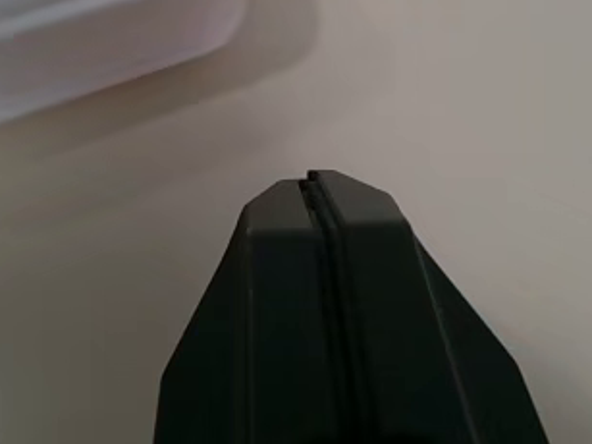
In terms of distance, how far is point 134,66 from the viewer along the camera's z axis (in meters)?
0.112

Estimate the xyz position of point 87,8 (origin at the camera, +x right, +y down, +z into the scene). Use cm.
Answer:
(-2.7, -2.7, 9.4)

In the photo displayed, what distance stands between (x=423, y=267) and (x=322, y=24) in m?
0.074

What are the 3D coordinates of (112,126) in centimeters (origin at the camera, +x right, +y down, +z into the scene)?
(-2.8, -1.5, 11.4)

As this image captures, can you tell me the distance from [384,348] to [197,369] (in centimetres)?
1.6

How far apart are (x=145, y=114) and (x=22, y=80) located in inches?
0.83

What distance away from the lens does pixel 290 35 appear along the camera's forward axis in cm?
13.0

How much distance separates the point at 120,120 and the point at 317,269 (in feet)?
0.184

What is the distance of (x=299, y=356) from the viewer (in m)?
0.063

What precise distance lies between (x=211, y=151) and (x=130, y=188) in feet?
0.046

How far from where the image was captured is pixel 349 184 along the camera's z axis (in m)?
0.087

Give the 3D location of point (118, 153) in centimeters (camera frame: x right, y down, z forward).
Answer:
(-2.7, -1.0, 11.2)

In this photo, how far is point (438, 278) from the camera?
2.88 inches

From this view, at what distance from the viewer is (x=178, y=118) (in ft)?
0.384

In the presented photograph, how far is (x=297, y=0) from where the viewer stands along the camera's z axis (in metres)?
0.133

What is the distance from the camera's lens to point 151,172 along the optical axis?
112 mm

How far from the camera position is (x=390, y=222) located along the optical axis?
74mm
